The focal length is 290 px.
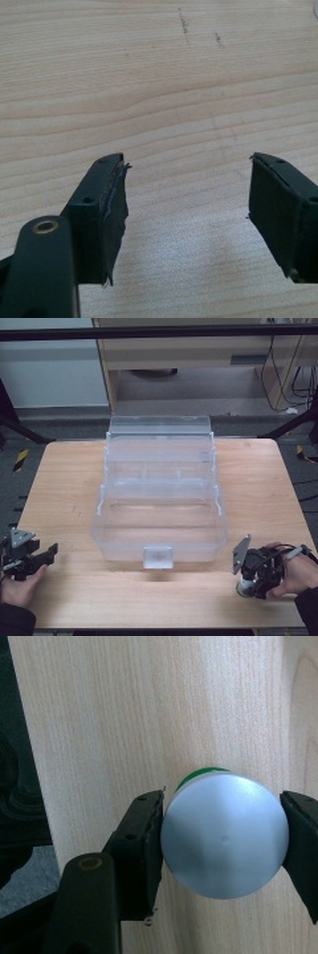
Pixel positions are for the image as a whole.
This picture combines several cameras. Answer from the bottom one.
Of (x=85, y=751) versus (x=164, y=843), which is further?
(x=85, y=751)

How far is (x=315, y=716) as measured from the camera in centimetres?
12.8

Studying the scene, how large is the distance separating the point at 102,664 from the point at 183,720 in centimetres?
4.5

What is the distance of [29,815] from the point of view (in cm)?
29.1

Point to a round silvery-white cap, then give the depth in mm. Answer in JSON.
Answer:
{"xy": [221, 835], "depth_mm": 83}

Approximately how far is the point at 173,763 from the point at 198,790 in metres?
0.060

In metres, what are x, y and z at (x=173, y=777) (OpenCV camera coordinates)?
(0.008, -0.009, 0.142)

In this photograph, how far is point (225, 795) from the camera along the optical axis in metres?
0.082

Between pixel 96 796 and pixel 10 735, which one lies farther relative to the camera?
pixel 10 735

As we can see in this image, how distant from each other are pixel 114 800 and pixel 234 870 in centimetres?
8.0

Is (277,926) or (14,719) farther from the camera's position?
(14,719)

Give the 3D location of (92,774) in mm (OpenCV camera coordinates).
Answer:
(-32, -10, 147)

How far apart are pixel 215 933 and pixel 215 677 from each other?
0.429 ft

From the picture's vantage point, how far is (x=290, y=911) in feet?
0.474

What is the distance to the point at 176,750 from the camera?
14.0 centimetres

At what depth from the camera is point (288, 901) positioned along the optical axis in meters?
0.144

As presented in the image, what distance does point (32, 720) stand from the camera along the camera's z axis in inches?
5.77

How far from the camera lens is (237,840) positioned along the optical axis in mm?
83
